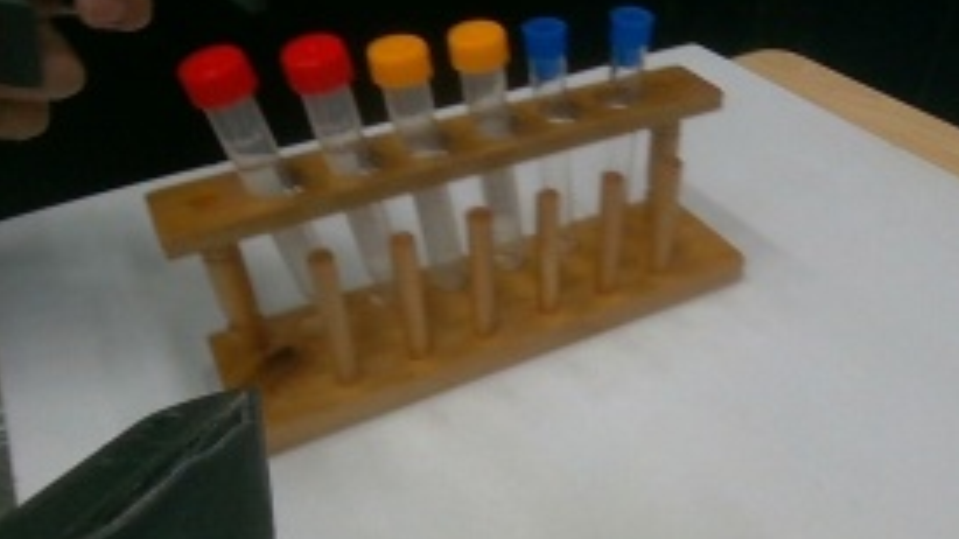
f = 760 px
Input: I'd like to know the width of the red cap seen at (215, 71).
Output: 2.1 centimeters
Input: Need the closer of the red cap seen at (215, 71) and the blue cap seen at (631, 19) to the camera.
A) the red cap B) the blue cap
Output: A
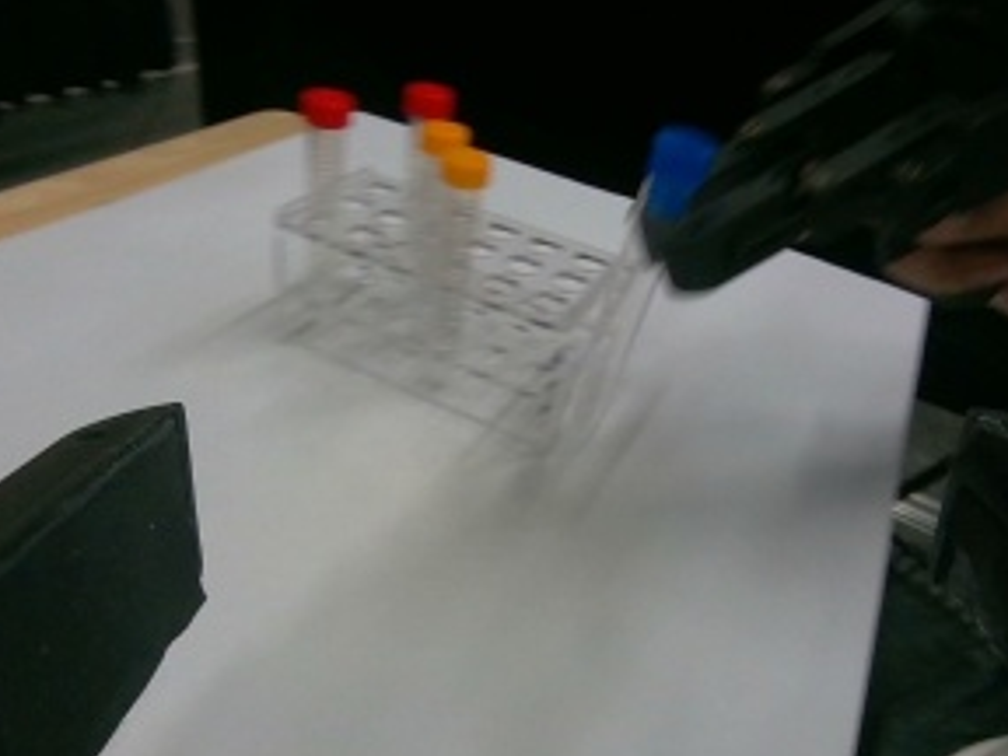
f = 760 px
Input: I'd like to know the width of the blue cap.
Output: 1.7 centimeters
